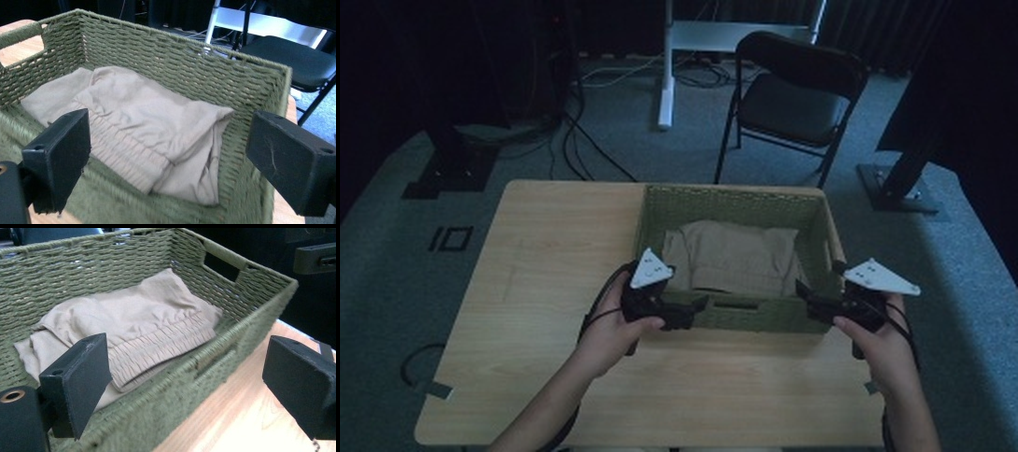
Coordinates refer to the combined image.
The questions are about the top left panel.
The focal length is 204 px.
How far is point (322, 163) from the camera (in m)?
0.061
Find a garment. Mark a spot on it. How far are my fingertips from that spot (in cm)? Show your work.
Where the fingertips would meet: pixel (164, 123), depth ~ 11.2 cm
Garment: pixel (147, 122), depth ~ 29.3 cm
Forward = object depth - fingertip depth = 29.3 - 11.2 = 18.1 cm
Right of the fingertips ~ -1.0 cm
Down from the fingertips ~ 0.9 cm
Straight-line distance = sqrt(forward**2 + right**2 + down**2) = sqrt(18.1**2 + (-1.0)**2 + 0.9**2) = 18.1 cm
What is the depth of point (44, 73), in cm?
37.9
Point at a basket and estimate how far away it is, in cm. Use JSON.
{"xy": [151, 48], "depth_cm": 35.2}
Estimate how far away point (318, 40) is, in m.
1.421
